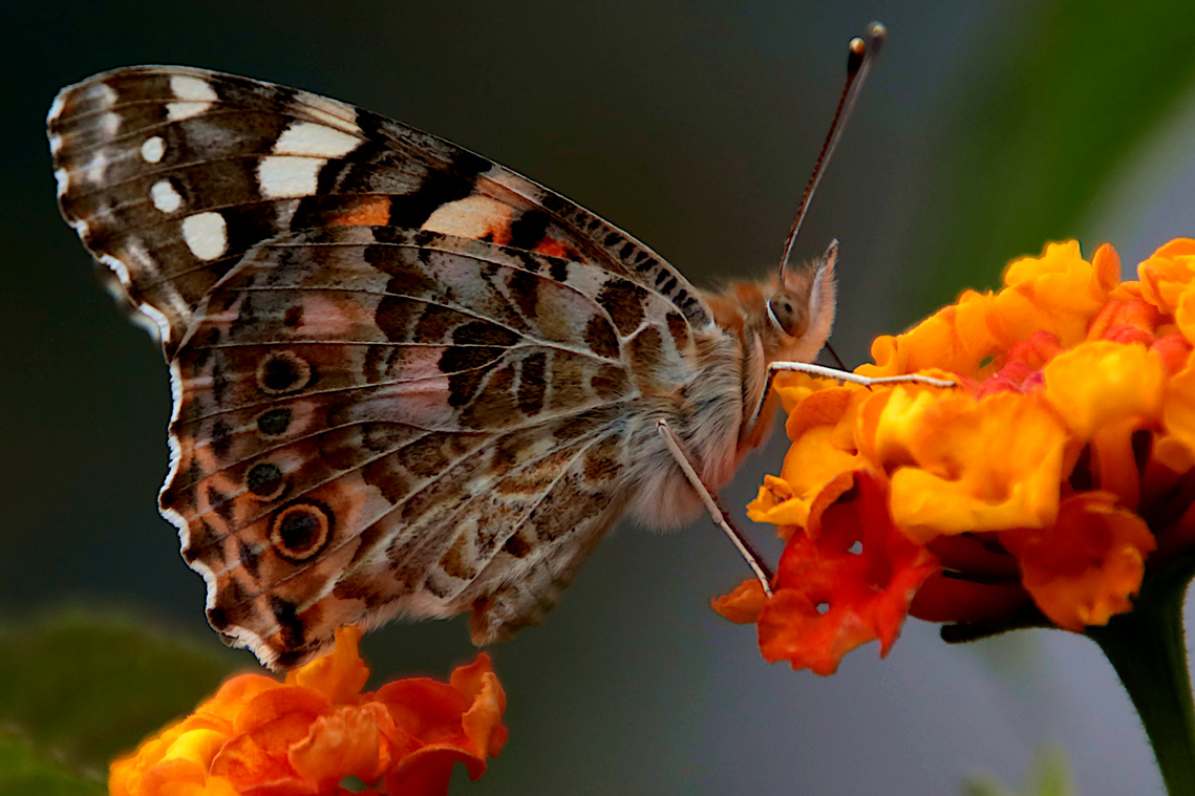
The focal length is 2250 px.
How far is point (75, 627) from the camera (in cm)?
8.1
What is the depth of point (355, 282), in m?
0.10
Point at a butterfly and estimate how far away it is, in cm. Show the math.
Pixel: (409, 357)
Edges: (61, 211), (731, 471)
Apparent size = √((731 - 61)² + (471 - 211)²) = 719 px
True size ≈ 3.1 cm
Depth = focal length × true size / apparent size = 2250 × 3.1 / 719 = 9.7 cm
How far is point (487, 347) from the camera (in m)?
0.10
